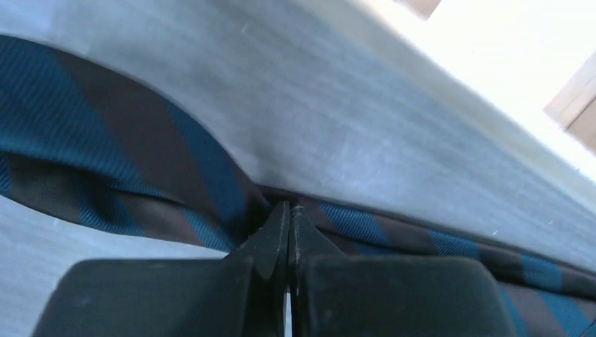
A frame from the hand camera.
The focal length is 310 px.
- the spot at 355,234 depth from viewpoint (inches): 6.3
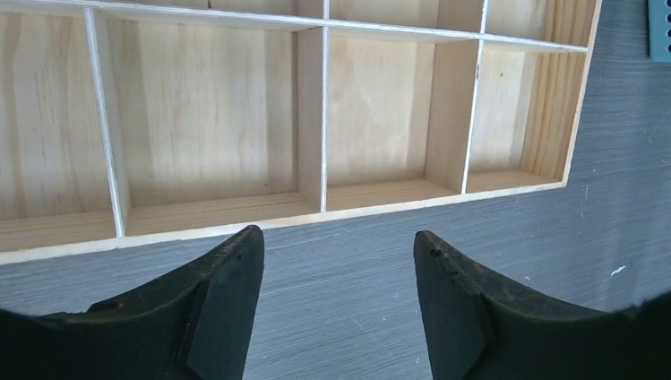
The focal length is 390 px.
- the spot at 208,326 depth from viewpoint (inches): 3.5
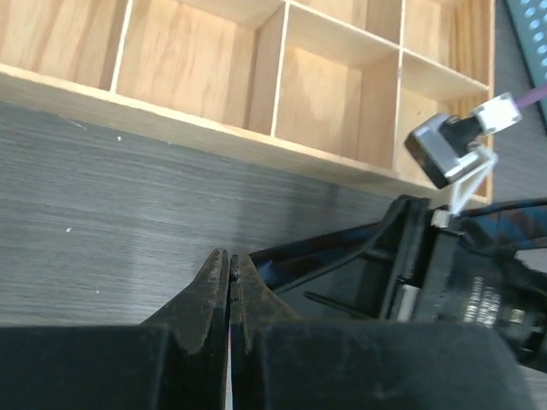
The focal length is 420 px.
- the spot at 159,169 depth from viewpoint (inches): 11.7
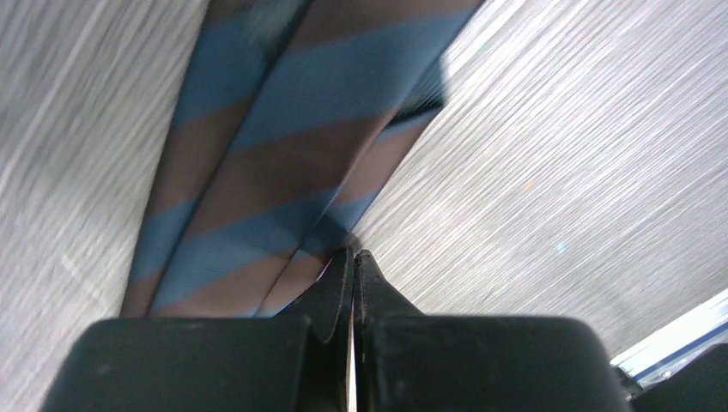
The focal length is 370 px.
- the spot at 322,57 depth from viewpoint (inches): 3.9
